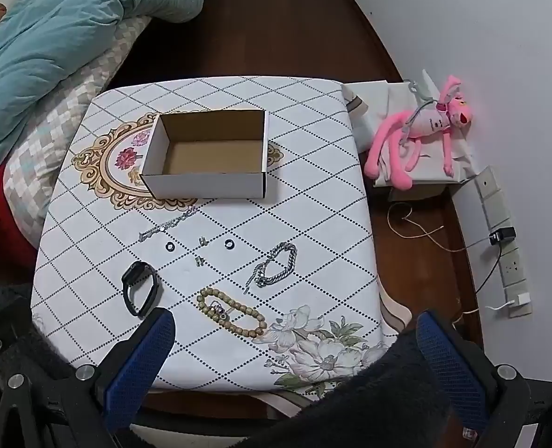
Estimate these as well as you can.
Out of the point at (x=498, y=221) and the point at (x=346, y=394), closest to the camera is the point at (x=346, y=394).
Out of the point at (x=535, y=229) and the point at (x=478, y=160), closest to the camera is the point at (x=535, y=229).
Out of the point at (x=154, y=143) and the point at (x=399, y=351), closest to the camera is the point at (x=399, y=351).
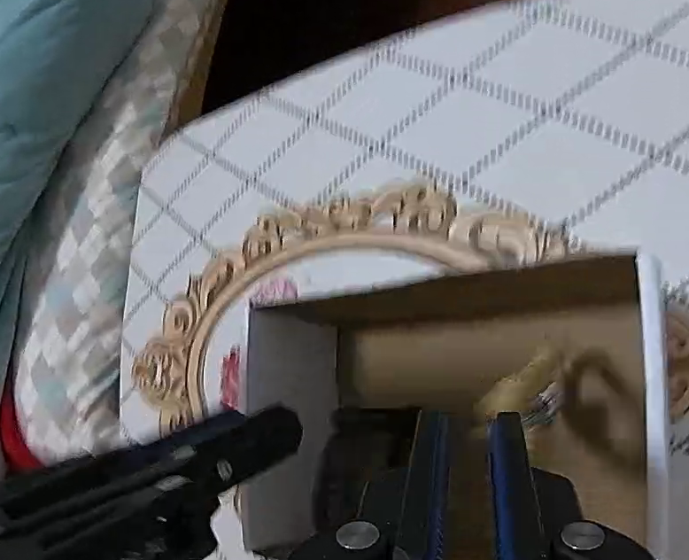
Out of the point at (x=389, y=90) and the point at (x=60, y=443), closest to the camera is the point at (x=389, y=90).
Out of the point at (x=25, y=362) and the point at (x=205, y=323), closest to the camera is the point at (x=205, y=323).
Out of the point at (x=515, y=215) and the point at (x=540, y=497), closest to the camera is the point at (x=540, y=497).
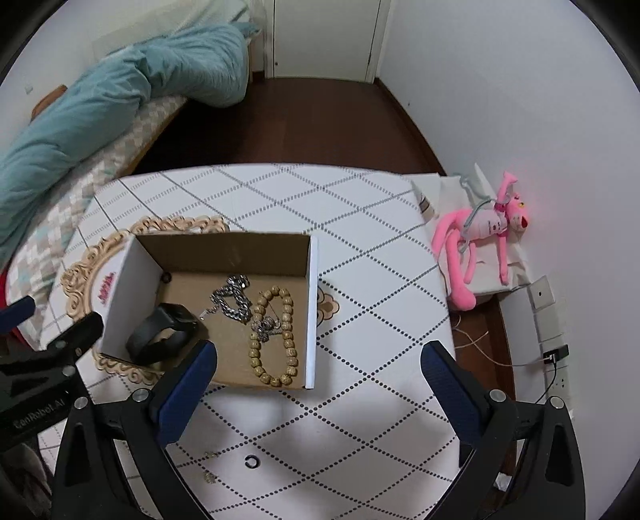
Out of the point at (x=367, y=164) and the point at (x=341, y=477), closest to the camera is the point at (x=341, y=477).
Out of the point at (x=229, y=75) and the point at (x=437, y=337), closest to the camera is the point at (x=437, y=337).
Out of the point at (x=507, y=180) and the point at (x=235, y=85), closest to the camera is the point at (x=507, y=180).
